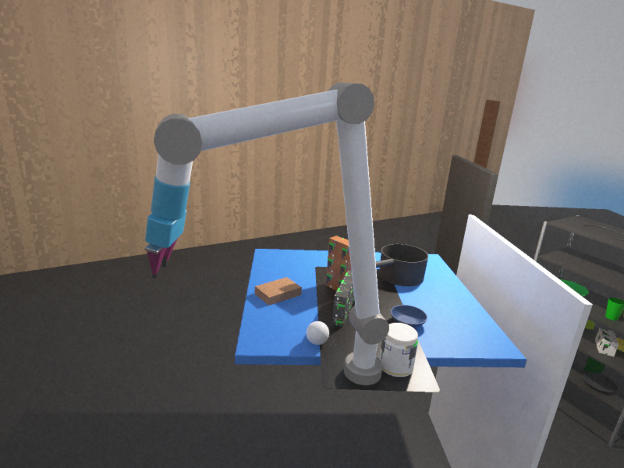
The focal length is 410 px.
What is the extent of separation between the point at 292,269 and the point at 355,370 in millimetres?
626

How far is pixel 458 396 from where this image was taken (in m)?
1.76

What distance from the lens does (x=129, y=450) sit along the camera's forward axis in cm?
179.3

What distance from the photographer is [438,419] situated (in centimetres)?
196.1

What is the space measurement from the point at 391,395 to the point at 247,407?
761 millimetres

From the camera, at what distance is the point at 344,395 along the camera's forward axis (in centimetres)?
218.2

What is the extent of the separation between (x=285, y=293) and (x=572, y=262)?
1.62 metres

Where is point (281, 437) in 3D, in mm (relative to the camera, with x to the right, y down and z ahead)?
(-139, 939, 1905)

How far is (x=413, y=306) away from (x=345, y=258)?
0.845ft

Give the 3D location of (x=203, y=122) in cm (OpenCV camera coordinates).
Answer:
(-16.9, -17.6, 64.6)

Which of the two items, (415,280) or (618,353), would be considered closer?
(415,280)

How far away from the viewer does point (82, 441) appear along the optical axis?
1.82 m

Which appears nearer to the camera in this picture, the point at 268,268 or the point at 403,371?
the point at 403,371

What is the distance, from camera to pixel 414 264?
4.707ft

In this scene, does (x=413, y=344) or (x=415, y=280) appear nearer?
(x=413, y=344)

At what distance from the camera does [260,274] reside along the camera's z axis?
148.6 cm

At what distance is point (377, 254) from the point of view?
5.650ft
